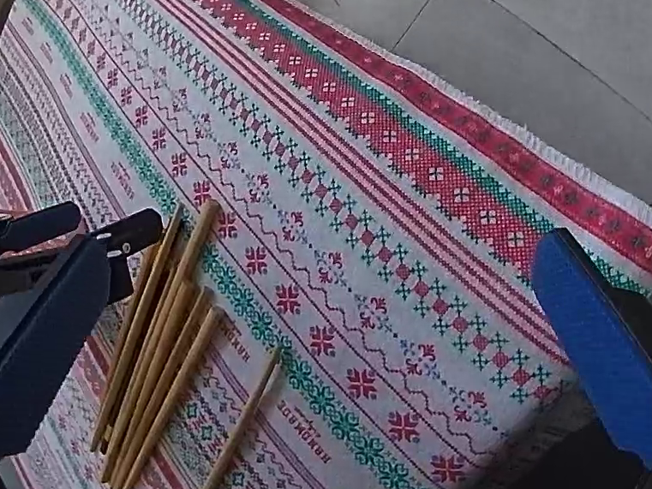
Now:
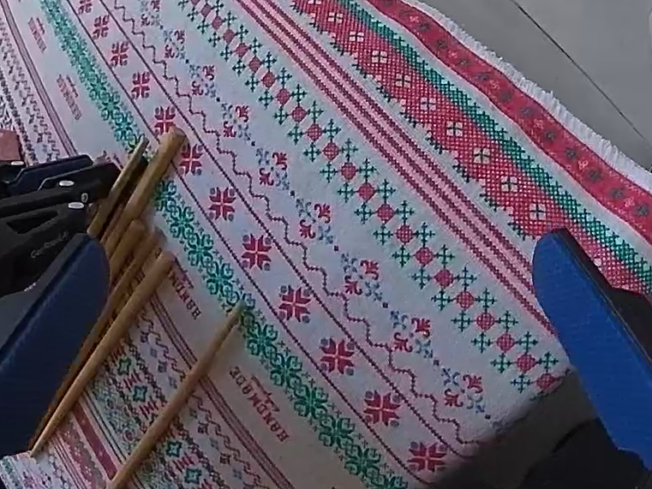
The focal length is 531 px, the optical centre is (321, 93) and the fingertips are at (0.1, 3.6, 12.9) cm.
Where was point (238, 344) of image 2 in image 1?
[282, 381]
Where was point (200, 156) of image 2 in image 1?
[234, 221]
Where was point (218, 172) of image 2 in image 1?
[249, 234]
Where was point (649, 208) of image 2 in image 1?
[620, 223]
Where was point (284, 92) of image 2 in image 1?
[294, 159]
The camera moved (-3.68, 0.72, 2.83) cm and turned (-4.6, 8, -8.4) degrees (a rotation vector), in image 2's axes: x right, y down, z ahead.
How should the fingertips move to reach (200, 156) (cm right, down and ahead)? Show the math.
Same point in image 1: (234, 221)
Lens distortion: small
Corrected for the turn = (234, 221) rotated by (4.6, -8, 8.4) degrees = (142, 161)
Shift in x = 142 - 200 = -58 px
Pixels from centre = 142 - 321 = -179 px
Depth = (focal length · move right - pixels from centre · move ahead) / shift = (531 · (-3.68) - (-179) · 2.83) / (-58) = (-1954.08 - (-506.57)) / (-58) = -1447.51 / (-58) = 25.0 cm
Right of the camera ≈ -5.8 cm
Down from the camera ≈ 3.0 cm
From the fingertips = (right, down, depth) - fingertips = (-5.8, 3.0, 25.0) - (0.1, 3.6, 12.9) = (-5.9, -0.6, 12.1) cm
Would closing now pinch that exact spot? no
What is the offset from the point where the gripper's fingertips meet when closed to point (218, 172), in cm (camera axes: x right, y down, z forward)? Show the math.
Same point in image 1: (249, 234)
Lens distortion: small
Corrected for the turn = (249, 234) rotated by (4.6, -8, 8.4) degrees = (156, 175)
Shift in x = 156 - 218 = -62 px
Pixels from centre = 156 - 321 = -165 px
Depth = (focal length · move right - pixels from centre · move ahead) / shift = (531 · (-3.68) - (-165) · 2.83) / (-62) = (-1954.08 - (-466.95)) / (-62) = -1487.13 / (-62) = 24.0 cm
Right of the camera ≈ -4.8 cm
Down from the camera ≈ 3.6 cm
From the fingertips = (right, down, depth) - fingertips = (-4.8, 3.6, 24.0) - (0.1, 3.6, 12.9) = (-4.9, 0.0, 11.1) cm
Would closing now pinch that exact spot? no
